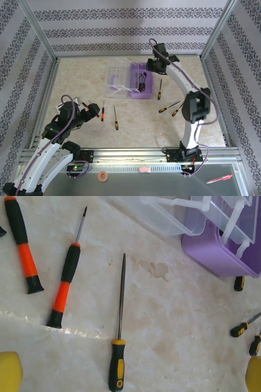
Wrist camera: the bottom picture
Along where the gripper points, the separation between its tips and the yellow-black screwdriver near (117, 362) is 5.4 inches.
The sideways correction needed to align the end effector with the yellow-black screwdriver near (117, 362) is 0.8 inches to the left.
